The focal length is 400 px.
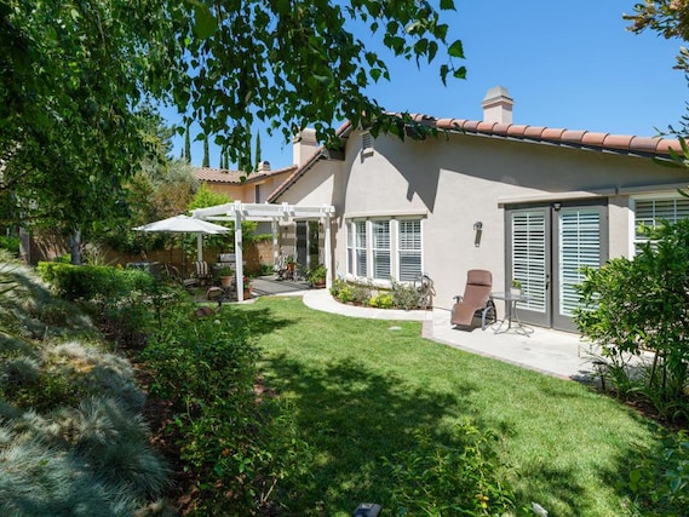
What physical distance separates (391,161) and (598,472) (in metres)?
10.9

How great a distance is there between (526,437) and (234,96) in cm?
467

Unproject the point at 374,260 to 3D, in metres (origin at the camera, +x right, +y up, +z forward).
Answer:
(1.05, -0.08, 14.26)

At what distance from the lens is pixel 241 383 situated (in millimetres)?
4077

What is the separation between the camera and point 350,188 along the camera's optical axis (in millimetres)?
15335

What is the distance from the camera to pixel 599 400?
5.74 metres

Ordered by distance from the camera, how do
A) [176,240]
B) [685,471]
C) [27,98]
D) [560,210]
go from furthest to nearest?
[176,240] → [560,210] → [27,98] → [685,471]

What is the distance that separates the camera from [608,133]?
812 cm

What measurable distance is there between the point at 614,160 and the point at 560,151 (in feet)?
3.71

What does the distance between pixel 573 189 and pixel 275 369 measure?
7382 millimetres

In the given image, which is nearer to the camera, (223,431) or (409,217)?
(223,431)

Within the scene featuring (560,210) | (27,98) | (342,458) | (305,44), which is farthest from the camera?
(560,210)

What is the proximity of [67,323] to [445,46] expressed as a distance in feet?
24.0

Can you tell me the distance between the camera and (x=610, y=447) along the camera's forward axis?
448 cm

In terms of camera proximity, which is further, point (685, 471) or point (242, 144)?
point (242, 144)

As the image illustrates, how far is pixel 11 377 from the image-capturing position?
13.1ft

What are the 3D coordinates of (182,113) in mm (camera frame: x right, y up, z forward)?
(-1414, 1264, 3454)

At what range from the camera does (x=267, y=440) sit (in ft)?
11.2

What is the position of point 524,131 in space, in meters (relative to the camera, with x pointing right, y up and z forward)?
(4.08, 2.89, 9.35)

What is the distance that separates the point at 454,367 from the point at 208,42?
20.2 ft

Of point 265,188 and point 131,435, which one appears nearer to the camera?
point 131,435

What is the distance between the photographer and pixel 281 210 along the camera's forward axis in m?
15.7

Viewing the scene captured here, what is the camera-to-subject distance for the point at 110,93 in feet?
12.3
